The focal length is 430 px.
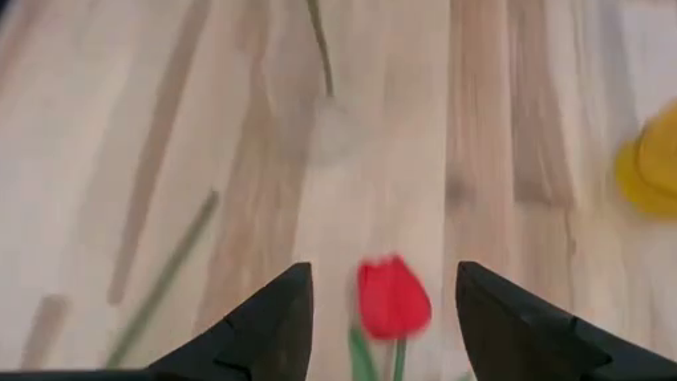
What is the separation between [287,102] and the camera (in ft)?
0.992

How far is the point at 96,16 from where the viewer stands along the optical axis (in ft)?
1.116

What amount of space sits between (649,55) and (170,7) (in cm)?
36.8

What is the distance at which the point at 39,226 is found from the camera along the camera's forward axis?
0.265 metres

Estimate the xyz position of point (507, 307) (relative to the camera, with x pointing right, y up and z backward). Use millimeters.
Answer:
(31, -21, -77)

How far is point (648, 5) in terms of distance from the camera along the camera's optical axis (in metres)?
0.339

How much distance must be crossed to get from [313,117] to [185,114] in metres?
0.089

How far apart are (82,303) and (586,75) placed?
1.198 ft

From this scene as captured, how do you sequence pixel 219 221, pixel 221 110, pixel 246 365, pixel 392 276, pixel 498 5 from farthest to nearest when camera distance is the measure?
pixel 498 5 > pixel 221 110 > pixel 219 221 > pixel 392 276 > pixel 246 365

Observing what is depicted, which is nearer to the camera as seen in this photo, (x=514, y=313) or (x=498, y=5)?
(x=514, y=313)

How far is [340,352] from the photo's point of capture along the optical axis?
0.231 metres

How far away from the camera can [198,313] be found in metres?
0.241

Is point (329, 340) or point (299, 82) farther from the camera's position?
point (299, 82)

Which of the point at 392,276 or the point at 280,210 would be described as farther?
the point at 280,210

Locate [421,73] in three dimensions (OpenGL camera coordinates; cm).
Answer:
(6.0, 8.4, -31.2)

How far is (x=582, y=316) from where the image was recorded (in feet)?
0.780

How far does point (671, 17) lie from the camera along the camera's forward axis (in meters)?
0.334

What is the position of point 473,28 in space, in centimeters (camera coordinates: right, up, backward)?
(10.3, 12.3, -33.0)

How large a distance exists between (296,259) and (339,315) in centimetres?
4.1

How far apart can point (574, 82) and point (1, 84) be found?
411 millimetres

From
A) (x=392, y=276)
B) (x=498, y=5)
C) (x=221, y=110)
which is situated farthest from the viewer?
(x=498, y=5)

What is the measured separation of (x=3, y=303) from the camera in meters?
0.244

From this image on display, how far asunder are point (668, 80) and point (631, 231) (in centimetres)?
13.0
